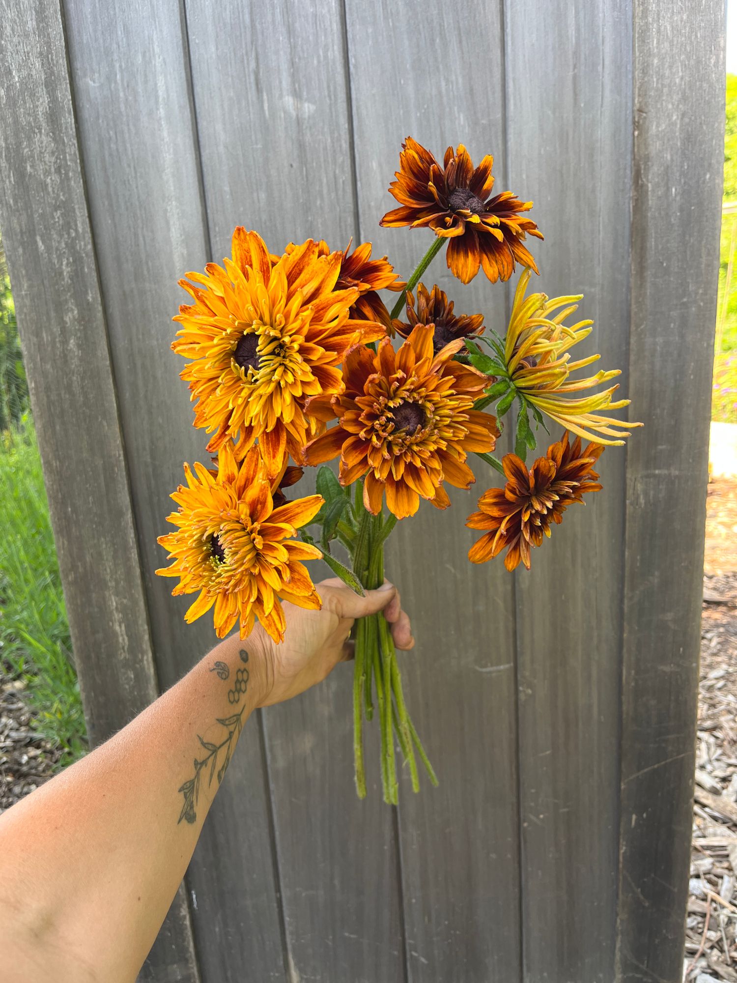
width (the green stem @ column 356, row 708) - 5 mm
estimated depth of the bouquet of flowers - 401 mm
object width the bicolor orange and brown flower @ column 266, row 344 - 104 mm
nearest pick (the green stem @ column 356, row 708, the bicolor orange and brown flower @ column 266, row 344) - the bicolor orange and brown flower
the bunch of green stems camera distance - 540 mm
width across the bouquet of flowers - 264 mm
